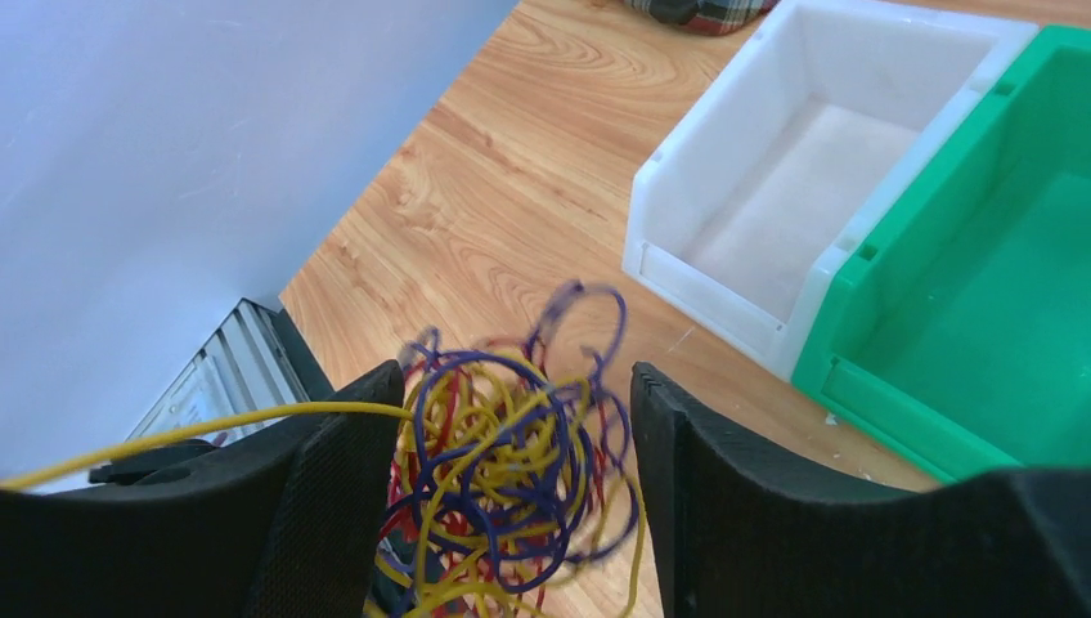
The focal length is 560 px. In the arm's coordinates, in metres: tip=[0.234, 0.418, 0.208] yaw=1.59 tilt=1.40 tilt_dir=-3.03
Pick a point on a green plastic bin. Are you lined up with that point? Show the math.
Green plastic bin: at (944, 359)
Going straight down, the gripper lands at: (702, 495)
Error right in the picture ≈ 0.126 m
Error up in the picture ≈ 0.052 m
Picture right, in the arm's axes = (cos(yaw), sin(yaw)) = (cos(1.59), sin(1.59)) = (-0.019, 1.000)
Picture up, in the arm's axes = (-sin(yaw), cos(yaw)) = (-1.000, -0.019)
Move = error right × picture right + error up × picture up = 0.126 × (-0.019, 1.000) + 0.052 × (-1.000, -0.019) = (-0.054, 0.125) m
New position = tip + move = (0.234, 0.418) + (-0.054, 0.125) = (0.180, 0.543) m
Length of the move = √((-0.054)² + 0.125²) = 0.136 m
Lined up (within 0.02 m)? 0.136 ≥ 0.02, so no
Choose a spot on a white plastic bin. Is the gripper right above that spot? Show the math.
White plastic bin: at (779, 173)
Going straight down, the gripper lands at: (702, 495)
Error right in the picture ≈ 0.077 m
Error up in the picture ≈ 0.191 m
Picture right, in the arm's axes = (cos(yaw), sin(yaw)) = (cos(1.59), sin(1.59)) = (-0.019, 1.000)
Picture up, in the arm's axes = (-sin(yaw), cos(yaw)) = (-1.000, -0.019)
Move = error right × picture right + error up × picture up = 0.077 × (-0.019, 1.000) + 0.191 × (-1.000, -0.019) = (-0.192, 0.073) m
New position = tip + move = (0.234, 0.418) + (-0.192, 0.073) = (0.042, 0.491) m
Length of the move = √((-0.192)² + 0.073²) = 0.205 m
Lined up (within 0.02 m)? 0.205 ≥ 0.02, so no
